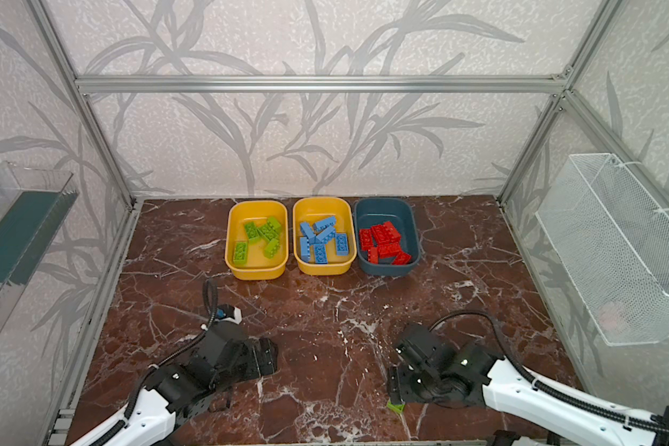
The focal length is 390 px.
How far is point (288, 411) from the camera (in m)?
0.84
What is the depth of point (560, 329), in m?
1.01
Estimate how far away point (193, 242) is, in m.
1.13
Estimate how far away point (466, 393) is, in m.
0.57
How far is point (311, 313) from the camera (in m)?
0.98
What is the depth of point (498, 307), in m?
0.99
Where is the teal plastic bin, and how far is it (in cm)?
(406, 223), 113.7 cm
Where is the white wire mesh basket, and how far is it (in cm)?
(629, 269), 65.8 cm
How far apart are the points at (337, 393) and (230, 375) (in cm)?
29.2
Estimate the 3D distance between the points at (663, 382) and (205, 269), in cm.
101.1
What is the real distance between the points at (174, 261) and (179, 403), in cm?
58.1
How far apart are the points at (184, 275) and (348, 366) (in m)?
0.49
